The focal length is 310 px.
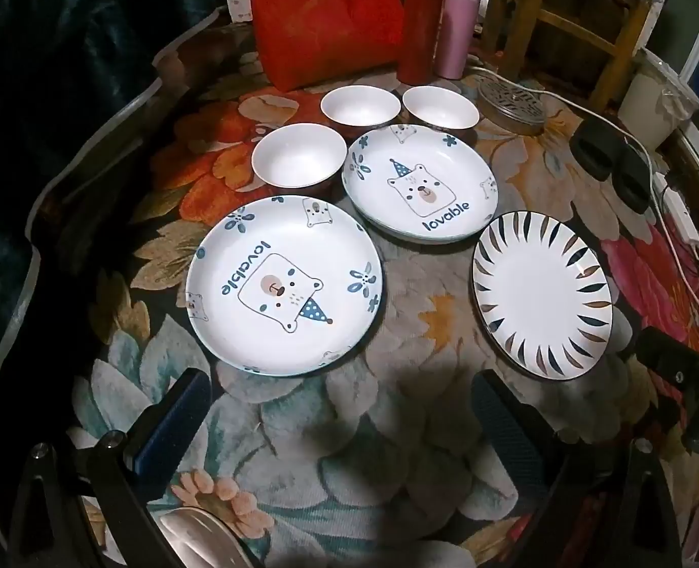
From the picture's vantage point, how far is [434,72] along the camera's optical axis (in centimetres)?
51.5

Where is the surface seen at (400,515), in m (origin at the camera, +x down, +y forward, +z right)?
(0.204, 0.218, 0.046)

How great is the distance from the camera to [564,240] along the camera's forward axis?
32.4 centimetres

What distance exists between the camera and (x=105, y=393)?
0.833ft

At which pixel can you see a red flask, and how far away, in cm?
(418, 27), 37.5 cm

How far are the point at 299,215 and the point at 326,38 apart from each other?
325 mm

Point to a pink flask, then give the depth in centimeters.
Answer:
(459, 27), 39.6 centimeters

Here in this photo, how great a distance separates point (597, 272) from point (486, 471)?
269mm

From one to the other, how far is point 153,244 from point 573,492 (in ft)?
1.390

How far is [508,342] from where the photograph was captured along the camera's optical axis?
0.928 ft

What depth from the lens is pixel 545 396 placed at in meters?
0.264

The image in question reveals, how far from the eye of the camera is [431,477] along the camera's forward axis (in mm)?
235

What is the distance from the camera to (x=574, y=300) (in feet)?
1.008

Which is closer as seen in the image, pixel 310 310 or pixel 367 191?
pixel 310 310

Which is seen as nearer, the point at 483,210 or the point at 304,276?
the point at 304,276

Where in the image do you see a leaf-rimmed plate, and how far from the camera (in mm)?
[543,295], 311 mm

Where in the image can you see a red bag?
(325, 11)

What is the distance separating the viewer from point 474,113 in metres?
0.380

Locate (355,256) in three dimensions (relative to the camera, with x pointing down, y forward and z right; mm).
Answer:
(-28, 311, 6)

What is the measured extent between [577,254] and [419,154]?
0.809 ft
